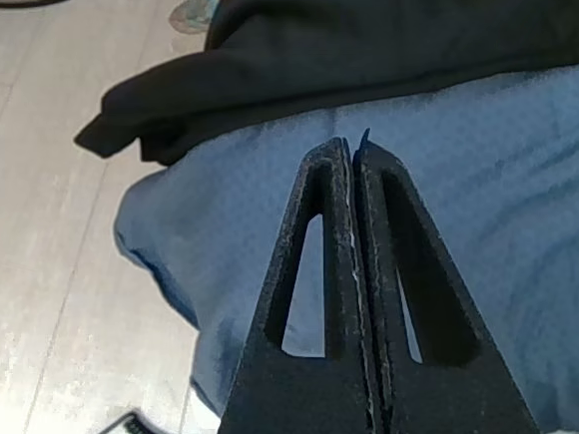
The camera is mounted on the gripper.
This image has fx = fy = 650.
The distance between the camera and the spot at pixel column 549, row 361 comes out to 15.5 inches.
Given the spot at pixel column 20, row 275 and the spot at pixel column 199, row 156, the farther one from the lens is the spot at pixel column 20, row 275.
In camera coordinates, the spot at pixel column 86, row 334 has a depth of 39.5 inches.
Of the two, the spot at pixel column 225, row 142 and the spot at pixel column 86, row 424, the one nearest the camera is the spot at pixel column 225, row 142.
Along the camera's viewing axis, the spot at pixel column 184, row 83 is 16.4 inches out.
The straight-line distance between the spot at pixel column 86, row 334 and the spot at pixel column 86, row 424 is 5.1 inches.
